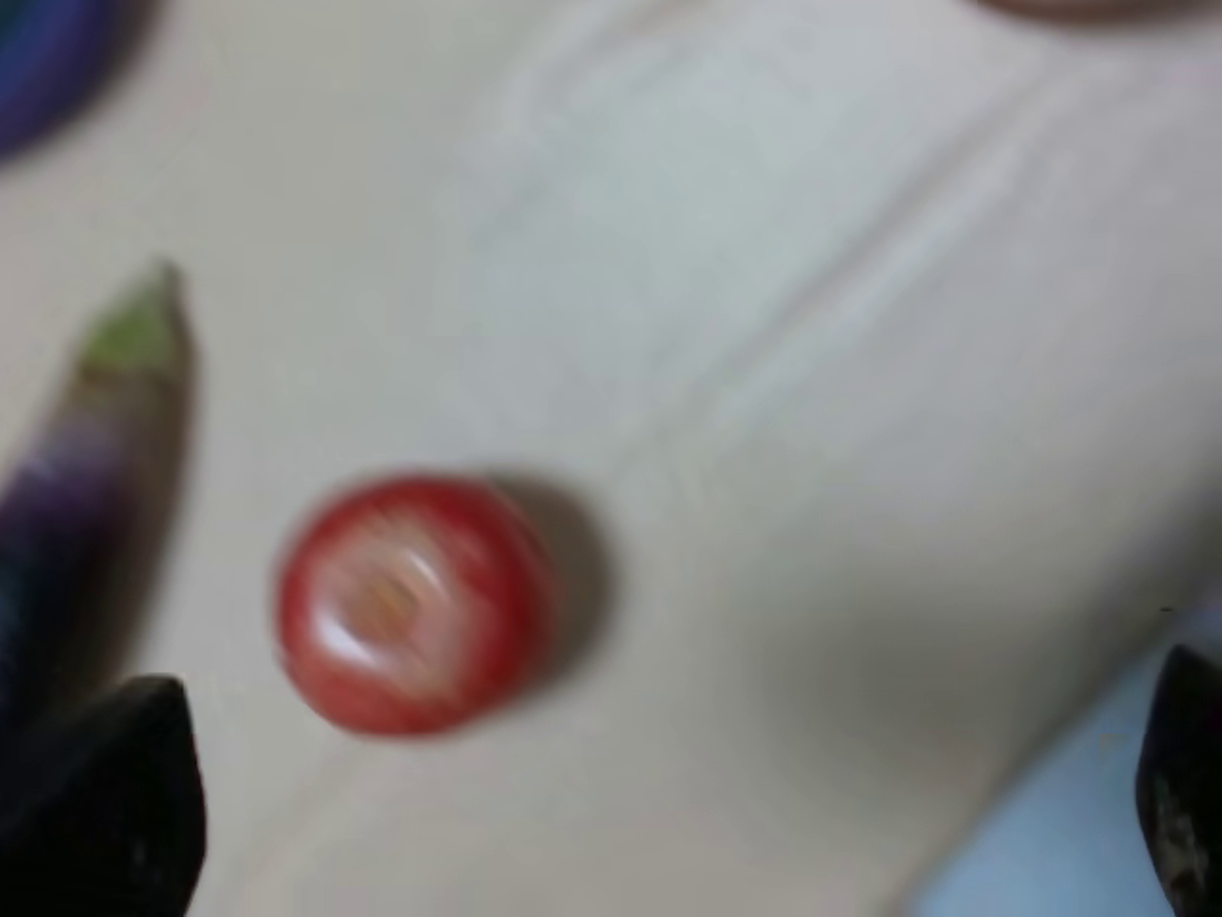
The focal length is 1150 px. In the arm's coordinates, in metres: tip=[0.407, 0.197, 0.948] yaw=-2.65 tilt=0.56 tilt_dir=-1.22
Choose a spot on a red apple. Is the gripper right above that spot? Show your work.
Red apple: pixel (419, 602)
Spot straight below the gripper: (563, 678)
Gap right in the image ~ -0.038 m
Gap up in the image ~ 0.020 m
Image right, in the arm's axes = (cos(yaw), sin(yaw)) = (cos(-2.65), sin(-2.65)) = (-0.882, -0.472)
Image up, in the arm's axes = (-sin(yaw), cos(yaw)) = (0.472, -0.882)
Move = gap right * image right + gap up * image up = -0.038 * (-0.882, -0.472) + 0.020 * (0.472, -0.882) = (0.043, 0.000) m
Goal = tip + move = (0.407, 0.197) + (0.043, 0.000) = (0.450, 0.197) m
Distance to move = sqrt(0.043**2 + 0.000**2) = 0.043 m
Lined up (within 0.02 m)? 0.043 >= 0.02, so no
